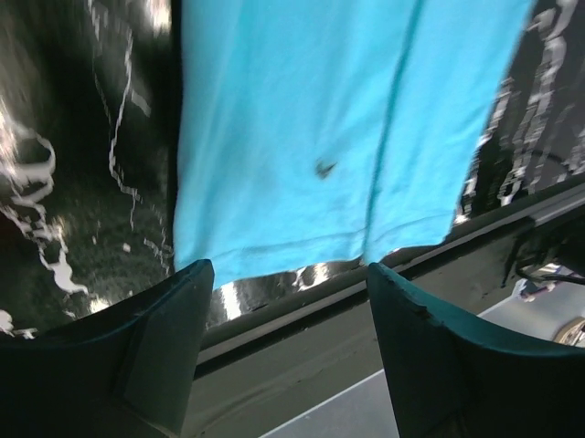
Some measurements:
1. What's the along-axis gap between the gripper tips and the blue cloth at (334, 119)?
3.4 in.
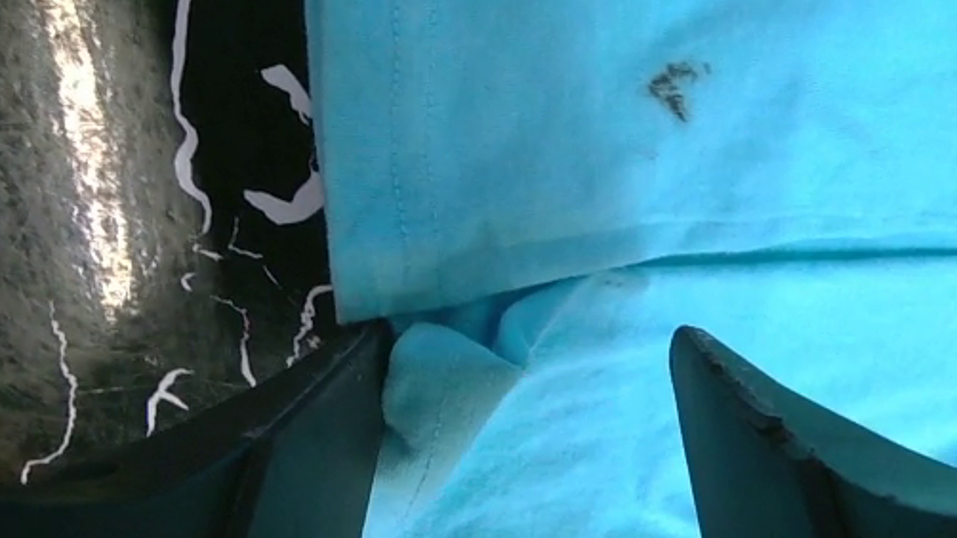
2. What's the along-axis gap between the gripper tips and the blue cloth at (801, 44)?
2.0 in.
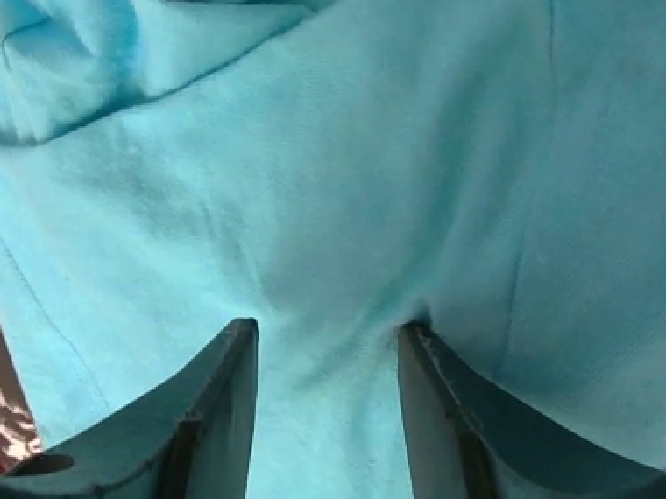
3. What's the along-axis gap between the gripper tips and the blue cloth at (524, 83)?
0.5 in.
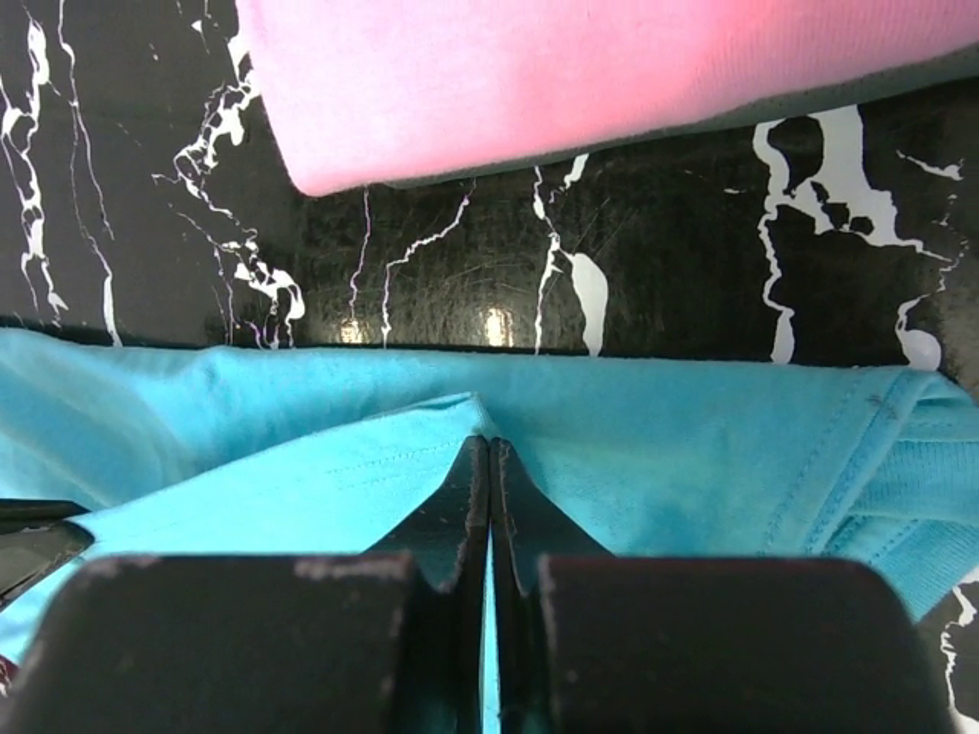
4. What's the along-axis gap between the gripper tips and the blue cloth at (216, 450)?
1.4 in.
